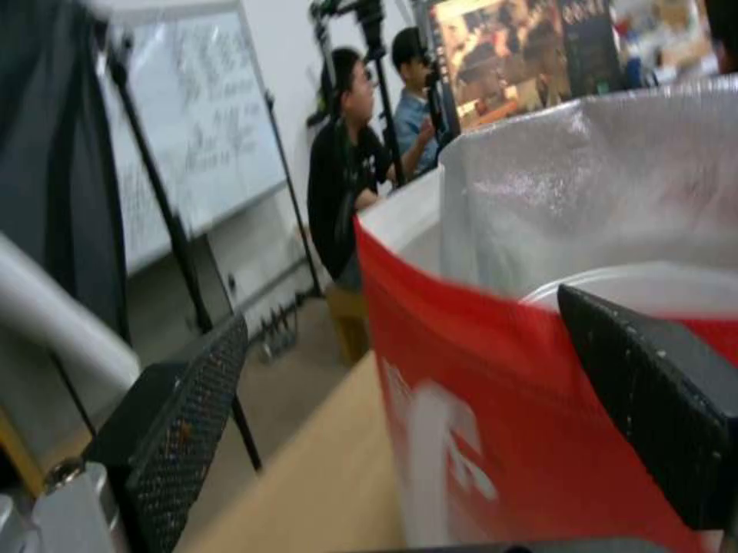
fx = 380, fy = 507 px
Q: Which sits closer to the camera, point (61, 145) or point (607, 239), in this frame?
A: point (607, 239)
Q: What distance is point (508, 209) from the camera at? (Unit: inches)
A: 15.1
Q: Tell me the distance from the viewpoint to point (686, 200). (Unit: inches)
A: 11.9
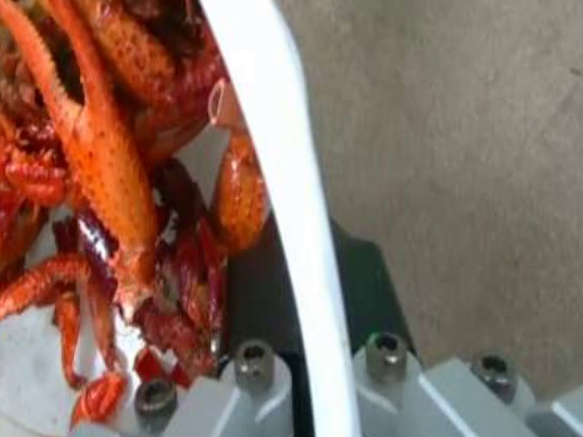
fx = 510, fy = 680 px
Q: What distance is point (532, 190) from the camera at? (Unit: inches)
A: 27.7
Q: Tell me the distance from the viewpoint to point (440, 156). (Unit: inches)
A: 28.7
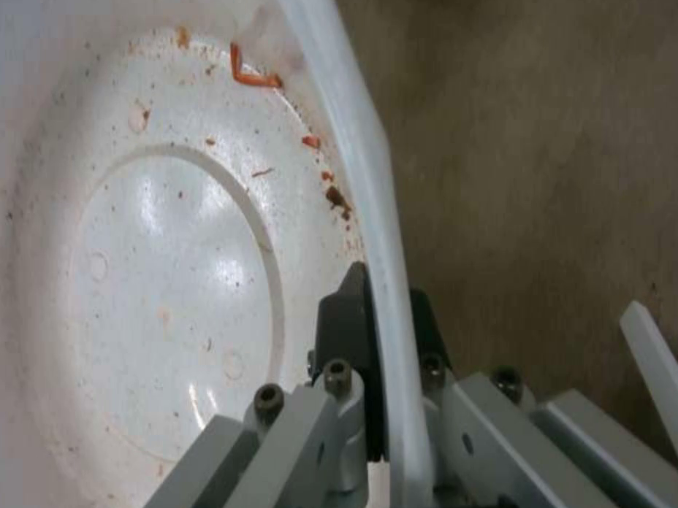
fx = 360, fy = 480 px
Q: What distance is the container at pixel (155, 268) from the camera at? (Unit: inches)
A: 7.3
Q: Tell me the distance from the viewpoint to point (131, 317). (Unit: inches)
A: 7.5
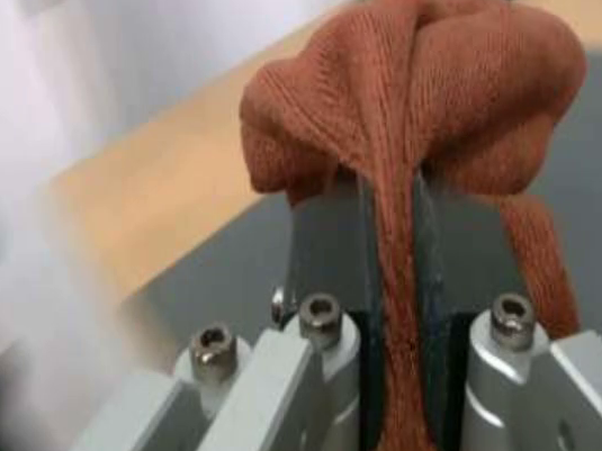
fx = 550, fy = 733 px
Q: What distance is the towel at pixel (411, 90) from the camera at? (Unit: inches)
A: 5.0
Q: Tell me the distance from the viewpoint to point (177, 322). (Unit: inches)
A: 14.9
